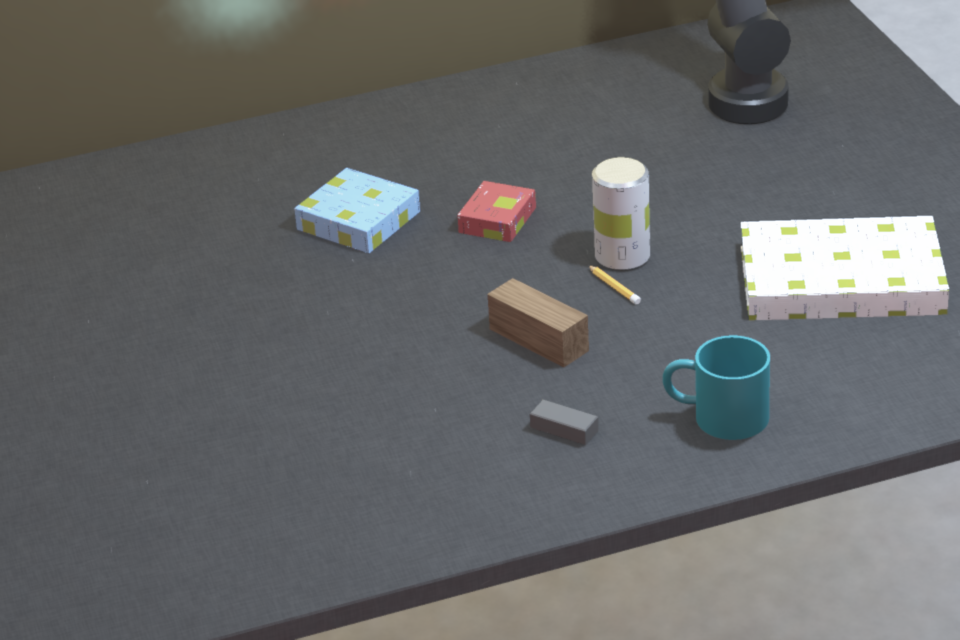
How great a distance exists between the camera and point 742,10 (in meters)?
3.062

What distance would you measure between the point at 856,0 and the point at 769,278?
7.946 feet

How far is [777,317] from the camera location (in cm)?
277.8

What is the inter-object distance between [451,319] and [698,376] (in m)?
0.358

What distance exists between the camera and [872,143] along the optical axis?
3085 millimetres

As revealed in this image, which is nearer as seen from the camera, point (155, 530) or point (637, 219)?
point (155, 530)

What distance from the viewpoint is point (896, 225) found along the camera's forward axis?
2.864 metres

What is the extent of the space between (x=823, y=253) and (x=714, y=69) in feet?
1.704

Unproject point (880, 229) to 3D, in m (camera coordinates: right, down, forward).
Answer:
(0.473, -0.107, 2.859)

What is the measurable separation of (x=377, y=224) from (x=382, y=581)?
2.045ft

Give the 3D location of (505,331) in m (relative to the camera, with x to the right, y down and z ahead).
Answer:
(0.029, 0.013, 2.777)

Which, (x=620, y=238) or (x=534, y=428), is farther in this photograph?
(x=620, y=238)

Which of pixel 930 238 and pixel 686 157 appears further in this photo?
pixel 686 157

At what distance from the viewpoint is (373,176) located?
9.931ft

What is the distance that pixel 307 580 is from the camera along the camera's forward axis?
8.049 ft

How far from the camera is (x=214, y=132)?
126.14 inches

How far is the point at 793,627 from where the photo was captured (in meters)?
3.518
